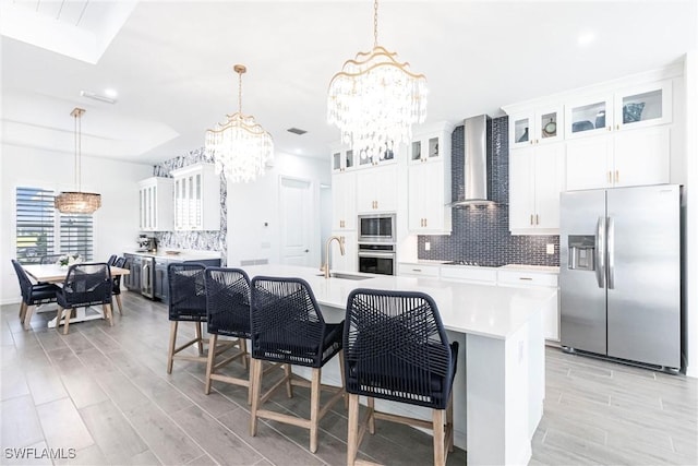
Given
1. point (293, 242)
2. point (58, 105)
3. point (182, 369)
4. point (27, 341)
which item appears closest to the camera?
point (182, 369)

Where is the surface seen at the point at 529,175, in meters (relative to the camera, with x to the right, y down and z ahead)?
(2.19, -0.70, 3.97)

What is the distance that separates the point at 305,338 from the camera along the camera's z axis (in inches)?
75.3

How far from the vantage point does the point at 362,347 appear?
1.58m

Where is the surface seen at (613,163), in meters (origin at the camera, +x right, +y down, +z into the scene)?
(2.78, -0.73, 3.44)

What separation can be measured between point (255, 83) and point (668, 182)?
13.9 feet

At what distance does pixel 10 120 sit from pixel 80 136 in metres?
0.96

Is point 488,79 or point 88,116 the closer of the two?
point 488,79

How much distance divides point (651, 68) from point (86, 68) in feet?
17.7

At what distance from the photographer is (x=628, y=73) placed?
324 cm

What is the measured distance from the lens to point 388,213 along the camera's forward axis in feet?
16.7

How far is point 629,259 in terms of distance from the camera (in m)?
3.18

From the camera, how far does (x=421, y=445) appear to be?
6.52 feet

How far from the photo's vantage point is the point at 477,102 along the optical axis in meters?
3.93

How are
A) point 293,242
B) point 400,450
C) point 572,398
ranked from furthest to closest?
point 293,242
point 572,398
point 400,450

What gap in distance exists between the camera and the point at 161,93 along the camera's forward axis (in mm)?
3719

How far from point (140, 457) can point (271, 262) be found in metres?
4.57

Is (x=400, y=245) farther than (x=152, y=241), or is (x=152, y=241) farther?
(x=152, y=241)

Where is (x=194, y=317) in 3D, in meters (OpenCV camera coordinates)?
(-1.38, 0.75, 2.93)

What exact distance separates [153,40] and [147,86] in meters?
1.03

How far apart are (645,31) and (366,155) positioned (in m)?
2.42

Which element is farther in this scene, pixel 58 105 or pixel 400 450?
pixel 58 105

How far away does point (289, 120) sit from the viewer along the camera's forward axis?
4.64 meters
